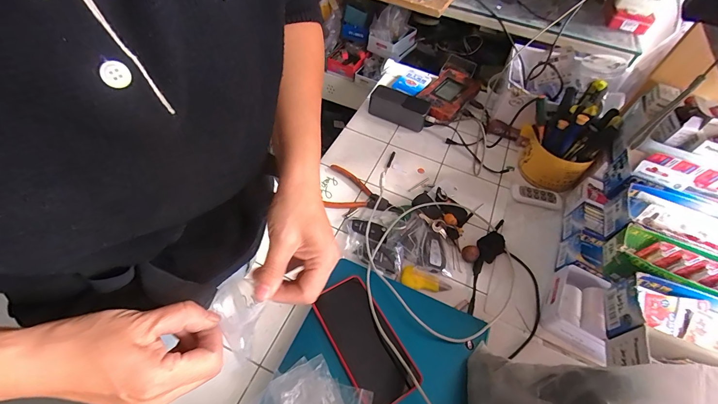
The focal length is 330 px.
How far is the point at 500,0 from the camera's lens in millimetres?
837

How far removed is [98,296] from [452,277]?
452mm

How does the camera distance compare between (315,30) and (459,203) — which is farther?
(459,203)

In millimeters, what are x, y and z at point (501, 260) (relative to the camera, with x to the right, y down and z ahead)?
(240, 98, 552)

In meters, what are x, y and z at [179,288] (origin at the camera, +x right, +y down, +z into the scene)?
(-0.165, 0.080, 0.302)

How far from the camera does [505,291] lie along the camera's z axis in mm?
514

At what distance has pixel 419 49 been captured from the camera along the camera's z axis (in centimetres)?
118.2

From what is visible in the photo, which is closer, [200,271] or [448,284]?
[200,271]

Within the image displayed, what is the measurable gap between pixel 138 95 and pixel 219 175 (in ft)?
0.304

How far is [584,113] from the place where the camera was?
0.569m

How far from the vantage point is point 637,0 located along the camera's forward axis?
728 millimetres

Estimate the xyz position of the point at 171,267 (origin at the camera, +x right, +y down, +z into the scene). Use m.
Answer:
(-0.174, 0.061, 0.304)

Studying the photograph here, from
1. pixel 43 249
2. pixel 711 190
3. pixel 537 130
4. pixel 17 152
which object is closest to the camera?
pixel 17 152

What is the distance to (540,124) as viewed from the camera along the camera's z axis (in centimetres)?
59.6

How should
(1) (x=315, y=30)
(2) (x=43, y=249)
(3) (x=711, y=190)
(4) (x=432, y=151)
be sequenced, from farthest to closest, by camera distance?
(4) (x=432, y=151), (3) (x=711, y=190), (1) (x=315, y=30), (2) (x=43, y=249)

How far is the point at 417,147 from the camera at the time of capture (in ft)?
2.336

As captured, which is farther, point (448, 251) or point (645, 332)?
point (448, 251)

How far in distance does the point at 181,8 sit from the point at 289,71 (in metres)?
0.127

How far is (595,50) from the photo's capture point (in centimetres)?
73.3

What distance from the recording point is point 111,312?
8.66 inches

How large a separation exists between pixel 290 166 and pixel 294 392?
25.9 centimetres

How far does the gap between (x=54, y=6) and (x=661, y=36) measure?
1.056 m

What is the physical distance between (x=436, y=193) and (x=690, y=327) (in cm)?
36.7
